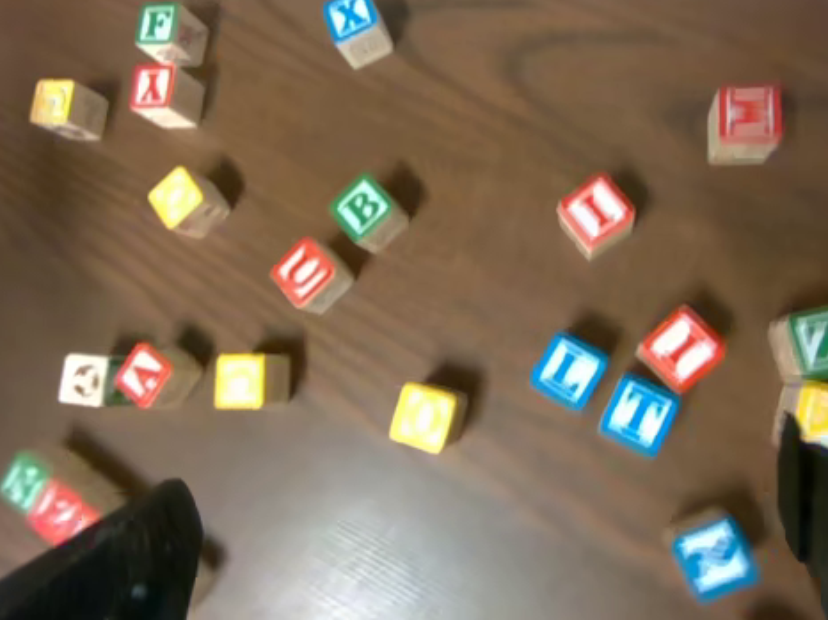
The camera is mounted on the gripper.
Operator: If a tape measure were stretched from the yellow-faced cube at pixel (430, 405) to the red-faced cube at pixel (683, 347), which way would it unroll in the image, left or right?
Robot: right
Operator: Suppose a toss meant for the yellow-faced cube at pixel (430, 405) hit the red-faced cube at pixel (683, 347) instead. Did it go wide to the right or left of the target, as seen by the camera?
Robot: right
